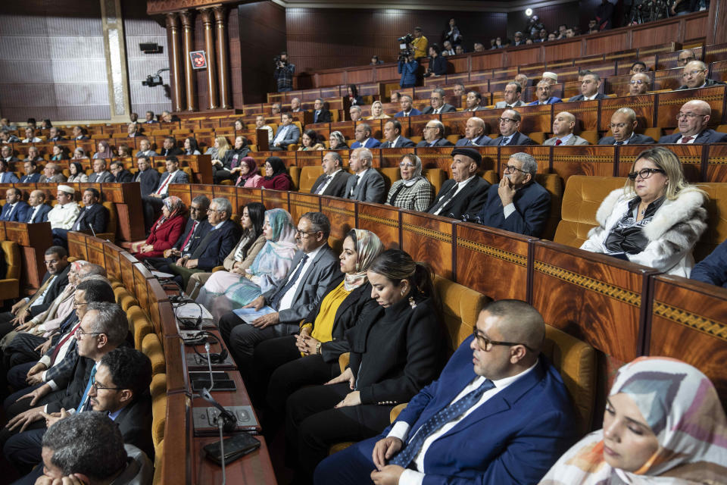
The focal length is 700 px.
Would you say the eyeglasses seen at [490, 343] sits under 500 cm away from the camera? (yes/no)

Yes.

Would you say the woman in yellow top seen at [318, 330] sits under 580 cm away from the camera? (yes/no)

Yes.

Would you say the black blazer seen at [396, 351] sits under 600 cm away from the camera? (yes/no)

Yes.

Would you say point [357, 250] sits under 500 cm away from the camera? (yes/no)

Yes.

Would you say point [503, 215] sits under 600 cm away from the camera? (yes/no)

Yes.

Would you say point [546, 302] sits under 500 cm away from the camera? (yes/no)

Yes.

